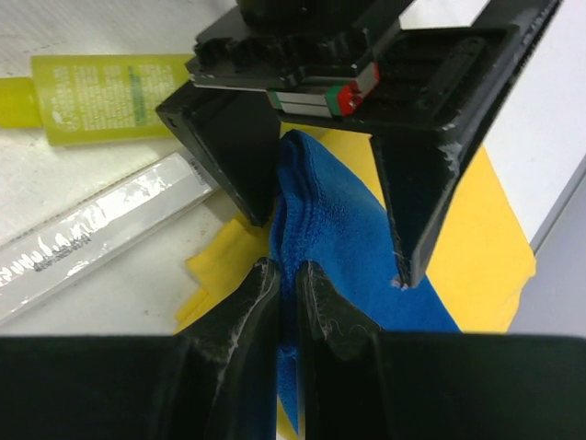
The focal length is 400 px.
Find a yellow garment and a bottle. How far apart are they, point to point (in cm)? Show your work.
Yellow garment: at (483, 262), depth ≈ 35.2 cm
Bottle: at (90, 97), depth ≈ 18.9 cm
Gap across the image ≈ 28.1 cm
Depth gap = 35.2 - 18.9 = 16.3 cm
Distance = √(gap across the image² + depth gap²) = √(28.1² + 16.3²) = 32.5 cm
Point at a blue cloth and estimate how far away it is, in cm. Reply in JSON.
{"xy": [348, 252], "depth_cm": 21.8}
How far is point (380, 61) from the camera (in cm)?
12.9
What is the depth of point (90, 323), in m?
0.227
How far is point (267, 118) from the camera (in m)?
0.204
